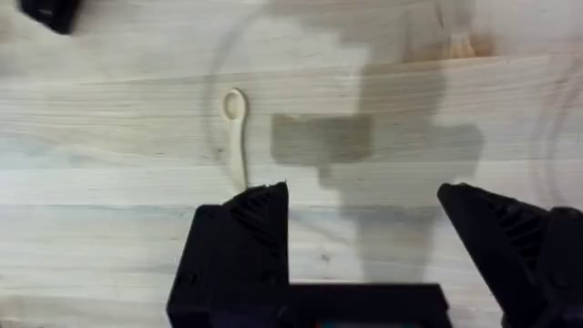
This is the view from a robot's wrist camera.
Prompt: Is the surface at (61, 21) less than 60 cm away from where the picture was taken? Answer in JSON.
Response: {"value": true}

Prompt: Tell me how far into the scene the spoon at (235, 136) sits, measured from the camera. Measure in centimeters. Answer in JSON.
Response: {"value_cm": 33.3}

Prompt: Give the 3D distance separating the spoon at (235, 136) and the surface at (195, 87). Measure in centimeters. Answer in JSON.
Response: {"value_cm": 6.1}

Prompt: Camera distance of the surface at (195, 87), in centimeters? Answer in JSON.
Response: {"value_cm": 32.4}

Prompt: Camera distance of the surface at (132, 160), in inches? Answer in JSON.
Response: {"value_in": 14.2}

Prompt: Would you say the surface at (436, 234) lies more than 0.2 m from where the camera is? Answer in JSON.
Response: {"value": true}

